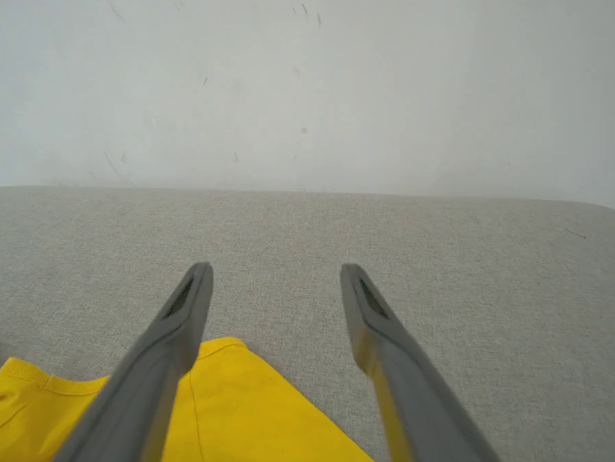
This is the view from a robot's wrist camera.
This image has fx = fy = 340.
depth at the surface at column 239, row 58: 491 millimeters
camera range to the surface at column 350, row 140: 552 millimeters
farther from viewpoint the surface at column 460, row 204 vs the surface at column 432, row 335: The surface at column 460, row 204
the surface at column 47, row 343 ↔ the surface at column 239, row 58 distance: 435 millimeters
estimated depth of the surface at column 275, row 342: 263 millimeters
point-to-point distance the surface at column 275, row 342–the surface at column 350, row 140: 383 millimeters
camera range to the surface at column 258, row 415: 215 millimeters
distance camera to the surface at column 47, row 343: 258 millimeters
